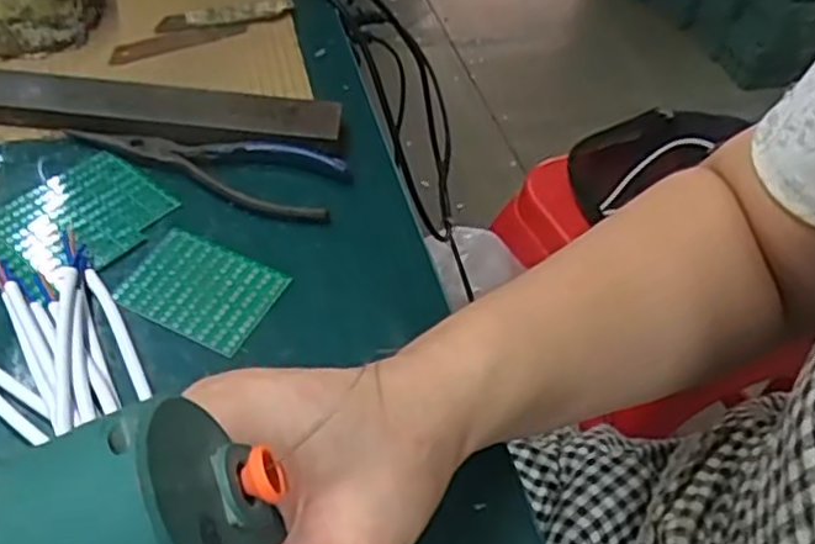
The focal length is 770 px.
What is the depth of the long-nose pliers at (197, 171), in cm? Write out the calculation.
Edge pixels: (66, 132), (350, 173)
Actual span across the line of sight ≈ 15.3 cm
Span in pixels = sqrt((350 - 66)^2 + (173 - 132)^2) = 287 px
Distance = focal length * actual span / span in pixels = 770 * 15.3 / 287 = 41.0 cm
